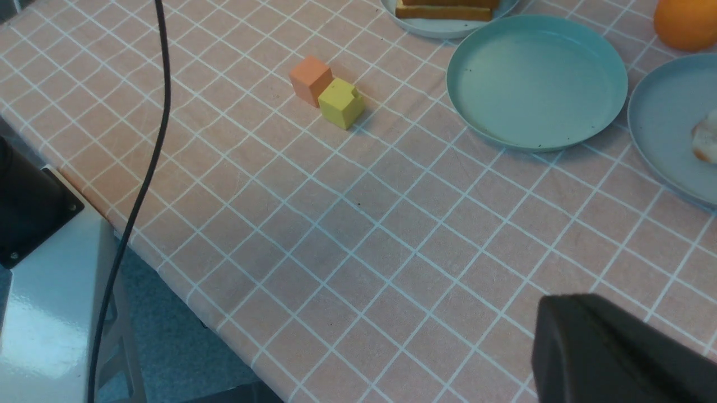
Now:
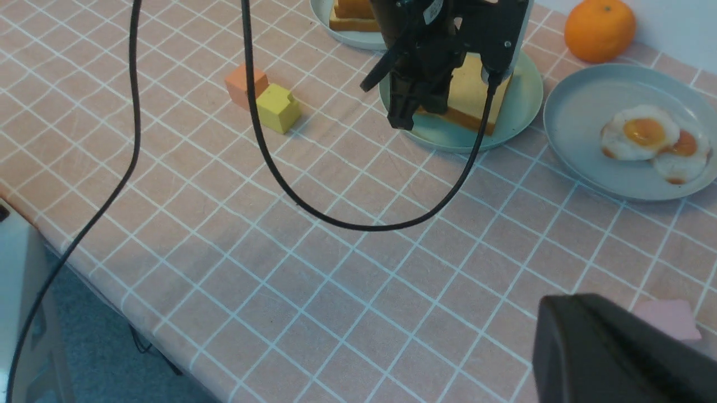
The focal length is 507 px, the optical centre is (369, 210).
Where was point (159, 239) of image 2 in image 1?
[223, 236]
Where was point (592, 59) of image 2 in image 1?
[686, 47]
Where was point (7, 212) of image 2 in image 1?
[81, 205]
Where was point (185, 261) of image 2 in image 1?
[248, 259]
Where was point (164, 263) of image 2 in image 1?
[229, 260]
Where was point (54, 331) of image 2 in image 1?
[125, 317]
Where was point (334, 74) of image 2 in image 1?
[399, 66]
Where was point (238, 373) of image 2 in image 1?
[297, 375]
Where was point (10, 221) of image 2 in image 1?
[84, 213]
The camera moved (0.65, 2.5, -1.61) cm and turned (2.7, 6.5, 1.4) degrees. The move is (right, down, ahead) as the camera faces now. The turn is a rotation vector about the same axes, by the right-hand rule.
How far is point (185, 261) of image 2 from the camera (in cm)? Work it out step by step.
In image 1: (248, 259)
Lens distortion: small
Corrected for the turn = (248, 259) rotated by (-2.7, -6.5, -1.4) degrees = (186, 289)
Parallax in y = 289 − 261 = 28 px
Pixels from centre = 289 − 210 = 79 px
Depth = (focal length × move down − pixels from centre × move ahead) ÷ parallax = (507 × 2.5 − 79 × (-1.61)) ÷ 28 = (1267.5 − (-127.19)) ÷ 28 = 1394.69 ÷ 28 = 49.8 cm
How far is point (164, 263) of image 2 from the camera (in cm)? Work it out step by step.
In image 1: (229, 260)
Lens distortion: small
Corrected for the turn = (229, 260) rotated by (-2.7, -6.5, -1.4) degrees = (165, 291)
Parallax in y = 291 − 263 = 28 px
Pixels from centre = 291 − 210 = 81 px
Depth = (focal length × move down − pixels from centre × move ahead) ÷ parallax = (507 × 2.5 − 81 × (-1.61)) ÷ 28 = (1267.5 − (-130.41)) ÷ 28 = 1397.91 ÷ 28 = 49.9 cm
